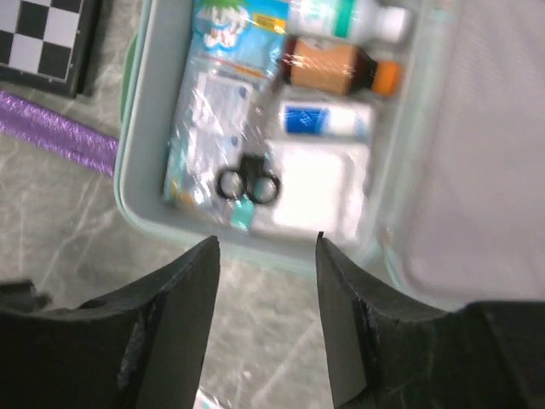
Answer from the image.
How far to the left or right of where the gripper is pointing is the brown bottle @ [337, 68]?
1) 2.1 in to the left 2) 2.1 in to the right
2)
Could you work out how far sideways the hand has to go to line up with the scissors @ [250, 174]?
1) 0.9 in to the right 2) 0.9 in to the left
2)
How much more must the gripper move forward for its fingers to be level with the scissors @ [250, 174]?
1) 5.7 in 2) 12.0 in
1)
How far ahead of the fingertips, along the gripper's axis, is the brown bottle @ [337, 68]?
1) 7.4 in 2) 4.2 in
1)
